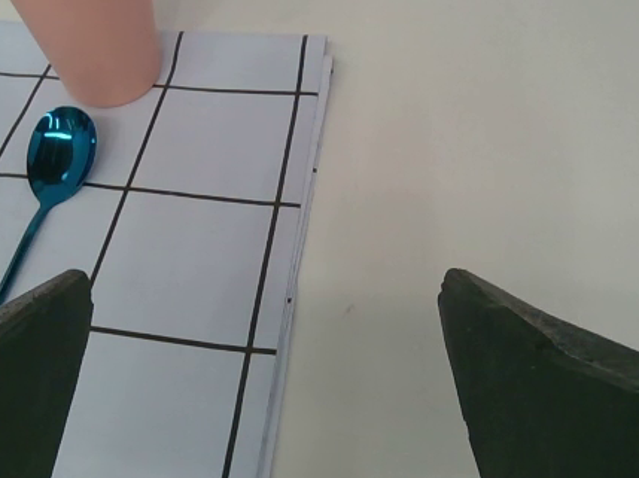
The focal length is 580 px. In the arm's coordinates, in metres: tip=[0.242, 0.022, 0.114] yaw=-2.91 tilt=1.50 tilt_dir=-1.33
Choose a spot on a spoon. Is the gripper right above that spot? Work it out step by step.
Spoon: pixel (63, 146)
Where the gripper would land: (284, 412)
Gap right in the image ≈ -0.113 m
Gap up in the image ≈ 0.134 m
Image right, in the arm's axes = (cos(yaw), sin(yaw)) = (cos(-2.91), sin(-2.91)) = (-0.973, -0.230)
Image up, in the arm's axes = (-sin(yaw), cos(yaw)) = (0.230, -0.973)
Move = gap right × image right + gap up × image up = -0.113 × (-0.973, -0.230) + 0.134 × (0.230, -0.973) = (0.141, -0.104) m
New position = tip + move = (0.242, 0.022) + (0.141, -0.104) = (0.383, -0.082) m
Length of the move = √(0.141² + (-0.104)²) = 0.175 m
Lined up (within 0.02 m)? 0.175 ≥ 0.02, so no
